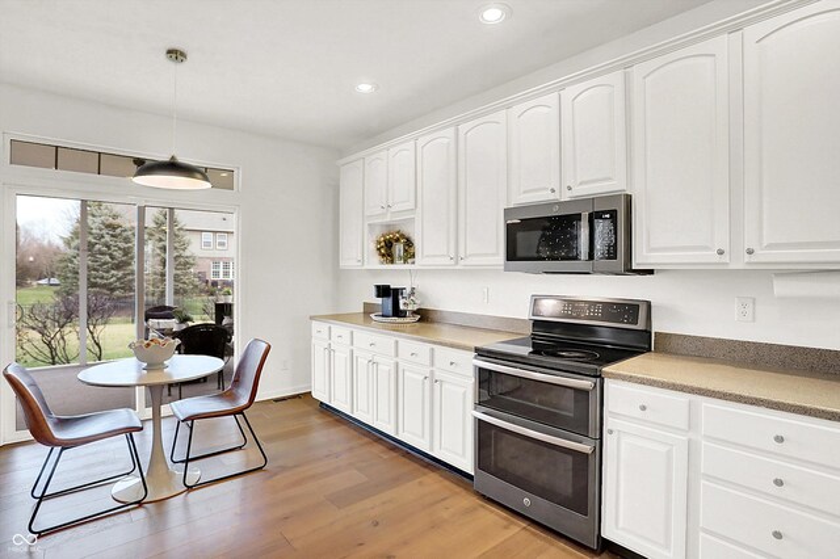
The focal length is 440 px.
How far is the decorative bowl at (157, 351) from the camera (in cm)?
278.7
